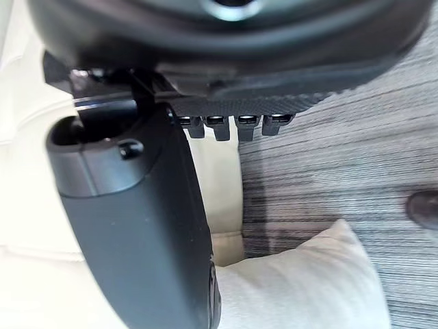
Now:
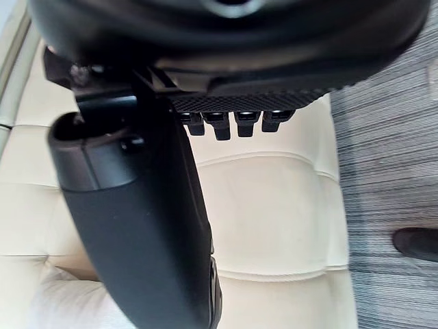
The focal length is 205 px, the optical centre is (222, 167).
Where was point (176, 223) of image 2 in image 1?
on the gripper
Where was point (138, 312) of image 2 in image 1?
on the gripper
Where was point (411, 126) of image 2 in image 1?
hidden
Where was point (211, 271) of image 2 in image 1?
on the gripper
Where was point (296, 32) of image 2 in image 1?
on the gripper
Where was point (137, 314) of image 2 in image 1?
on the gripper
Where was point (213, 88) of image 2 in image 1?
on the gripper
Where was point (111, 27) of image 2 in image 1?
on the gripper
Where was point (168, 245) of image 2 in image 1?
on the gripper
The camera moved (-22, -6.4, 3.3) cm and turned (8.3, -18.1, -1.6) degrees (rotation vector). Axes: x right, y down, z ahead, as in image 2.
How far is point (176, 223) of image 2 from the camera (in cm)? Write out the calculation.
Same point in image 1: it moves with the camera, so can't triangulate
Depth by eye: about 6.2 cm
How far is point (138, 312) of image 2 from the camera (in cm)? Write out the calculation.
Same point in image 1: it moves with the camera, so can't triangulate
Depth by eye: about 7.0 cm
